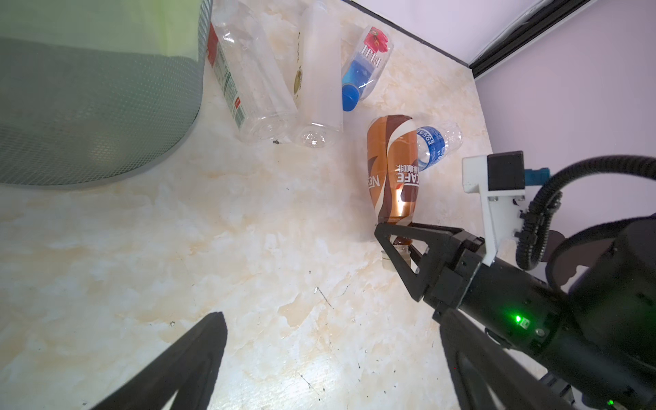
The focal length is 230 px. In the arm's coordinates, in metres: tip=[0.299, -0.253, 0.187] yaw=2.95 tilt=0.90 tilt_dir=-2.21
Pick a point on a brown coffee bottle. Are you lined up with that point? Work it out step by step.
Brown coffee bottle: pixel (390, 166)
Going straight down, the gripper lands at: (248, 296)
Gap right in the picture ≈ 0.117 m
Gap up in the picture ≈ 0.126 m
Picture right, in the arm's axes = (cos(yaw), sin(yaw)) = (cos(2.95), sin(2.95)) = (-0.982, 0.190)
Picture up, in the arm's axes = (-sin(yaw), cos(yaw)) = (-0.190, -0.982)
Move = gap right × picture right + gap up × picture up = 0.117 × (-0.982, 0.190) + 0.126 × (-0.190, -0.982) = (-0.139, -0.102) m
Target = tip + move = (0.299, -0.253) + (-0.139, -0.102) = (0.160, -0.355) m
Length of the move = √((-0.139)² + (-0.102)²) = 0.172 m
Lined up (within 0.02 m)? 0.172 ≥ 0.02, so no
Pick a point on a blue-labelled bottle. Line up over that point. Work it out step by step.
Blue-labelled bottle: pixel (434, 142)
Going straight down, the gripper lands at: (248, 296)
Gap right in the picture ≈ 0.247 m
Gap up in the picture ≈ 0.205 m
Picture right, in the arm's axes = (cos(yaw), sin(yaw)) = (cos(2.95), sin(2.95)) = (-0.982, 0.190)
Picture up, in the arm's axes = (-sin(yaw), cos(yaw)) = (-0.190, -0.982)
Move = gap right × picture right + gap up × picture up = 0.247 × (-0.982, 0.190) + 0.205 × (-0.190, -0.982) = (-0.282, -0.154) m
Target = tip + move = (0.299, -0.253) + (-0.282, -0.154) = (0.017, -0.407) m
Length of the move = √((-0.282)² + (-0.154)²) = 0.321 m
Lined up before the move (within 0.02 m)? 0.321 ≥ 0.02, so no
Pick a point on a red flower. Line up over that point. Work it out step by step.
Red flower: pixel (376, 41)
Going straight down, the gripper lands at: (248, 296)
Gap right in the picture ≈ 0.144 m
Gap up in the picture ≈ 0.348 m
Picture right, in the arm's axes = (cos(yaw), sin(yaw)) = (cos(2.95), sin(2.95)) = (-0.982, 0.190)
Picture up, in the arm's axes = (-sin(yaw), cos(yaw)) = (-0.190, -0.982)
Move = gap right × picture right + gap up × picture up = 0.144 × (-0.982, 0.190) + 0.348 × (-0.190, -0.982) = (-0.208, -0.314) m
Target = tip + move = (0.299, -0.253) + (-0.208, -0.314) = (0.091, -0.567) m
Length of the move = √((-0.208)² + (-0.314)²) = 0.377 m
Lined up before the move (within 0.02 m)? 0.377 ≥ 0.02, so no
